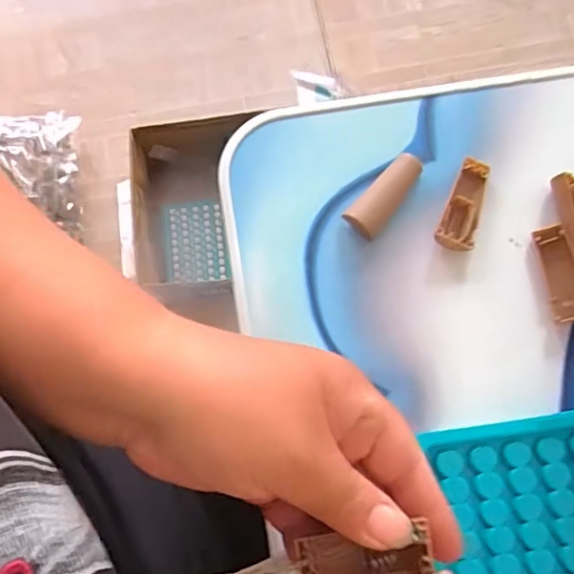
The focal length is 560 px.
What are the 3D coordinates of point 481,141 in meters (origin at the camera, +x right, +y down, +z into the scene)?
(0.112, -0.084, 0.323)

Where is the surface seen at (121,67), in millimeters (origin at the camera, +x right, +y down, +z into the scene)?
(-272, -361, 922)

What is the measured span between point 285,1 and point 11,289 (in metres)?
0.930

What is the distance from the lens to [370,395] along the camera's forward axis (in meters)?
0.210

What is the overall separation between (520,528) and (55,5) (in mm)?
1040

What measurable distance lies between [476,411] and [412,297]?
6.4cm

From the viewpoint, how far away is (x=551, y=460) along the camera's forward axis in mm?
257

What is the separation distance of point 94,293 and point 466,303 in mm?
184

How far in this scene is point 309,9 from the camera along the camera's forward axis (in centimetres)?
97.4

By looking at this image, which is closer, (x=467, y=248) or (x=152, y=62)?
(x=467, y=248)

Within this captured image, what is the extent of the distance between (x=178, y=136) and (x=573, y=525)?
2.201ft

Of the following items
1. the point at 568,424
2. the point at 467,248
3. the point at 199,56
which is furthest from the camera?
the point at 199,56

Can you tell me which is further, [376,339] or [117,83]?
[117,83]

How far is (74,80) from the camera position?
0.926 meters

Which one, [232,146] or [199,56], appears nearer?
[232,146]

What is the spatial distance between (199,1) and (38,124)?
0.363m

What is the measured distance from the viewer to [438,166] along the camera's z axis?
31.2cm

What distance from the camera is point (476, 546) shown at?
0.248m

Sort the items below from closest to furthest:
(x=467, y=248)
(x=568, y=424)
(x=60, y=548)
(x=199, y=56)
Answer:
(x=60, y=548), (x=568, y=424), (x=467, y=248), (x=199, y=56)

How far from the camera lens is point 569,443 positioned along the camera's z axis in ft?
0.852

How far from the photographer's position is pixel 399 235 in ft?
0.984

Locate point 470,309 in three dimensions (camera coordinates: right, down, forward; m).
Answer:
(0.094, 0.011, 0.288)

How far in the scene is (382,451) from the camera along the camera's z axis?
0.698 feet
